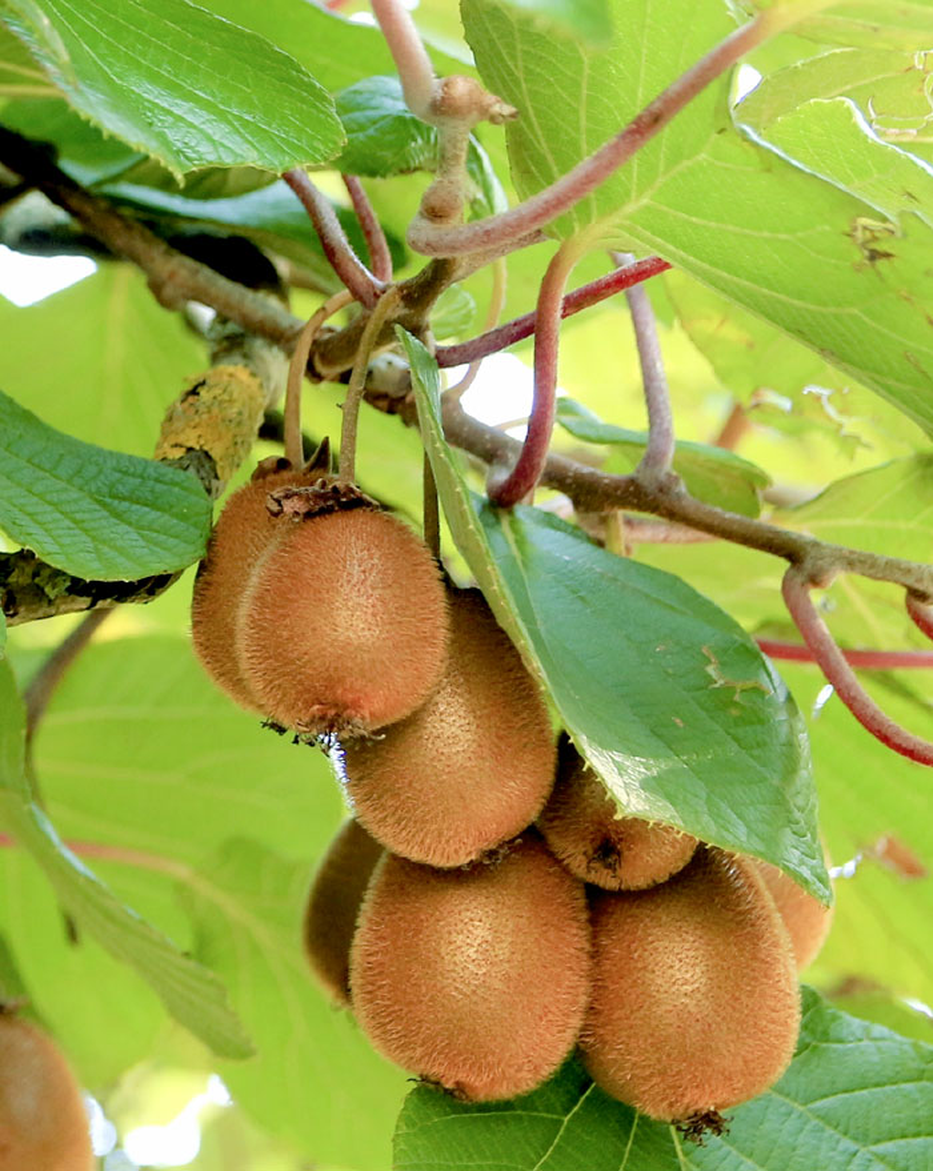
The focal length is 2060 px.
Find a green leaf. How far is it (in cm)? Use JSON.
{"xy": [640, 672], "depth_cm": 47.7}
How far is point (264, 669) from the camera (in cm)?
43.8
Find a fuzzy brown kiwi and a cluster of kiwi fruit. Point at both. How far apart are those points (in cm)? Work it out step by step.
Fuzzy brown kiwi: at (691, 993), depth ≈ 45.5 cm
Cluster of kiwi fruit: at (487, 834), depth ≈ 44.3 cm
Difference in the image plane ≈ 5.8 cm
Depth difference = 45.5 − 44.3 = 1.2 cm
Straight-line distance = √(difference in the image plane² + depth difference²) = √(5.8² + 1.2²) = 5.9 cm
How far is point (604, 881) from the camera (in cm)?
46.4
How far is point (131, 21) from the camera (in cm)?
43.7
